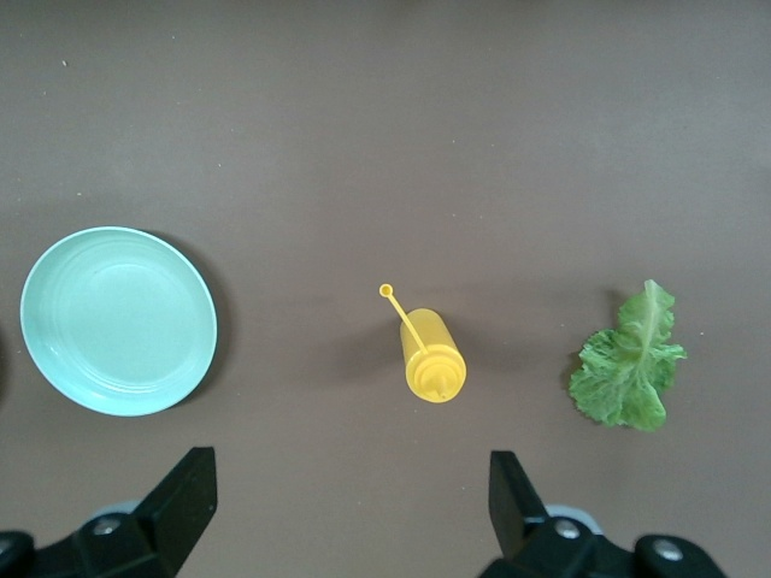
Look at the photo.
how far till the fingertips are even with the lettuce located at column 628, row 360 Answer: 321 millimetres
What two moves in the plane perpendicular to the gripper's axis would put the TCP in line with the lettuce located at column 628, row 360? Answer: right by 268 millimetres / down by 52 millimetres
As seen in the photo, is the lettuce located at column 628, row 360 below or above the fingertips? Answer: above
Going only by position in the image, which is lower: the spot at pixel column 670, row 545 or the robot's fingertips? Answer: the spot at pixel column 670, row 545
